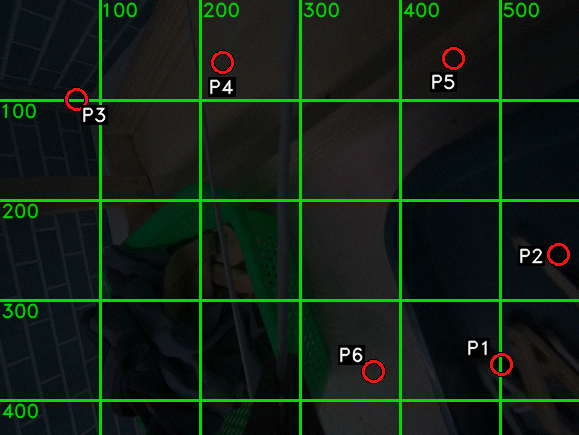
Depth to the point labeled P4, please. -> 30 centimetres
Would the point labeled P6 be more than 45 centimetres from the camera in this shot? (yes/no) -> no
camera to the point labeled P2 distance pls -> 16 centimetres
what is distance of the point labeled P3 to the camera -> 59 centimetres
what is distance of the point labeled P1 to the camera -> 18 centimetres
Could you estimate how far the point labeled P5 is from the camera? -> 15 centimetres
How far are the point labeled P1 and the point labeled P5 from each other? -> 20 centimetres
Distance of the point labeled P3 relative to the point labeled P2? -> 87 centimetres
